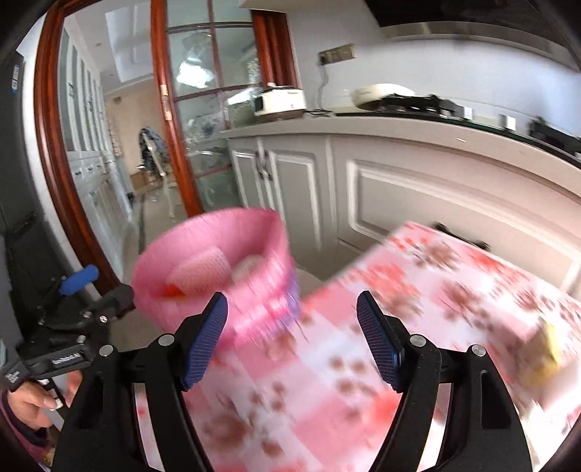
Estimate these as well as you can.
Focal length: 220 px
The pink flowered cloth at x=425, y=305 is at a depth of 9.5 inches.
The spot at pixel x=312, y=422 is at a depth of 6.0 inches.
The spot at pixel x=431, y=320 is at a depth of 8.6 inches.
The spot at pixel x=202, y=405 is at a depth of 6.7 inches.
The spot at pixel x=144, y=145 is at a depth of 76.7 inches.
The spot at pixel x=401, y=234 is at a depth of 14.9 inches.
